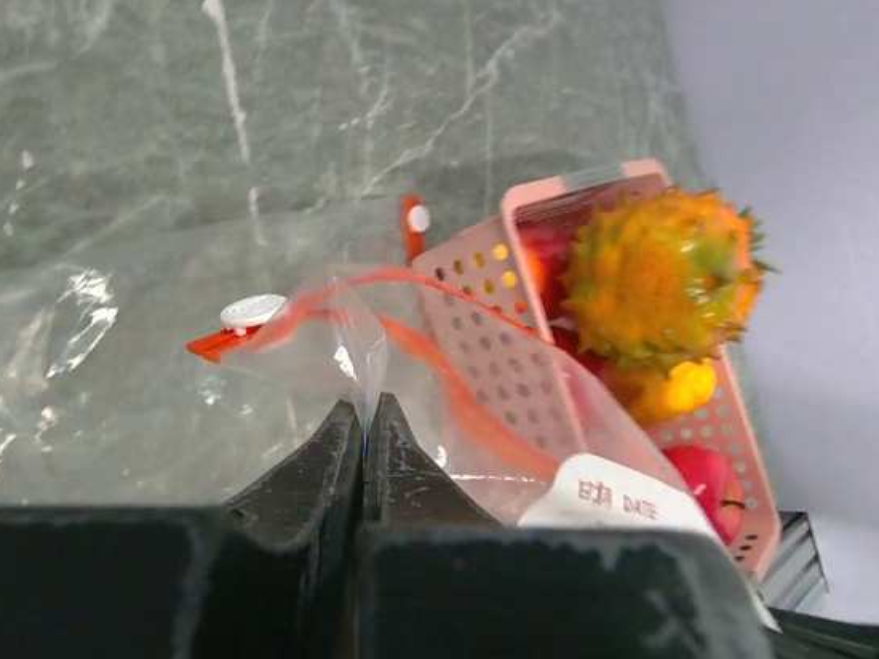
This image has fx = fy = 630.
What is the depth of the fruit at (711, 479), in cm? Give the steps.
Physical size: about 6.4 cm
Endpoints: (688, 445), (741, 523)
Size in the image = sqrt((741 - 688)^2 + (523 - 445)^2) = 94 px
Depth = focal length * physical size / size in the image = 630 * 6.4 / 94 = 42.9 cm
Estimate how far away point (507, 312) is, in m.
0.33
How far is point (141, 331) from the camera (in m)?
0.27
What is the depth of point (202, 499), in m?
0.27
